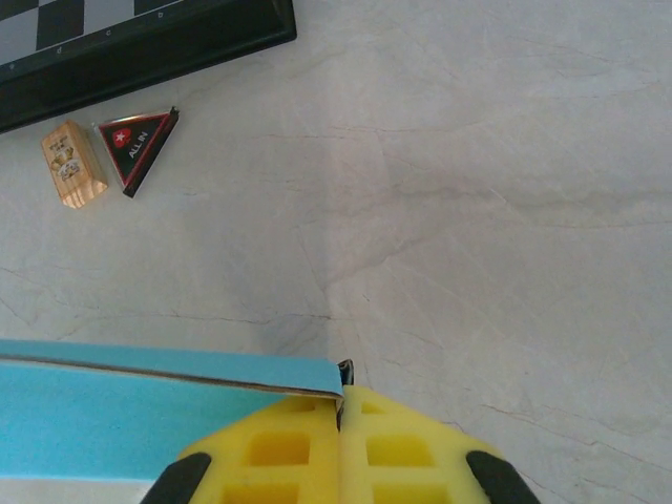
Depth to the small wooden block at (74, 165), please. 11.3 in or so.
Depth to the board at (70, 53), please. 10.9 in or so.
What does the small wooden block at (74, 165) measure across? Best guess: 1.2 in.
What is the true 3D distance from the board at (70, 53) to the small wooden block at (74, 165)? About 3.0 in apart.
